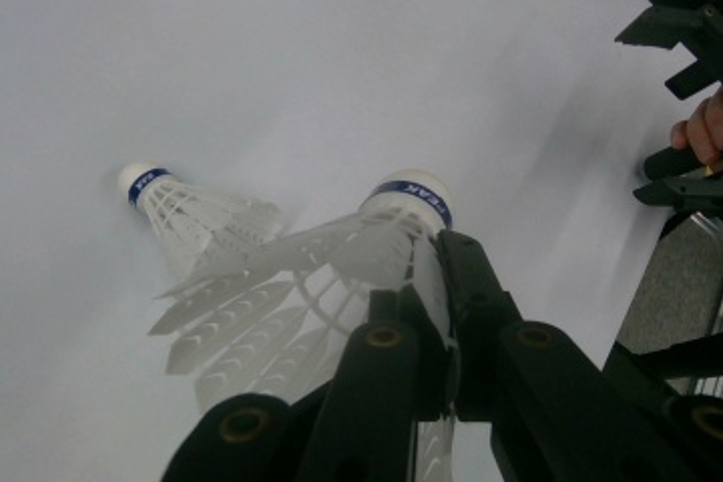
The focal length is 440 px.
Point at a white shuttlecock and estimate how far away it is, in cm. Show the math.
Location: (211, 225)
Edge pixels: (175, 276), (203, 190)
Size in the image = √((203 - 175)² + (276 - 190)²) = 90 px
Actual size ≈ 4.3 cm
Depth = focal length · actual size / size in the image = 440 · 4.3 / 90 = 21.0 cm
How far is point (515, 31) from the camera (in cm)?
35.2
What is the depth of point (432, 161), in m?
0.300
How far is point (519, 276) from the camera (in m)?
0.300
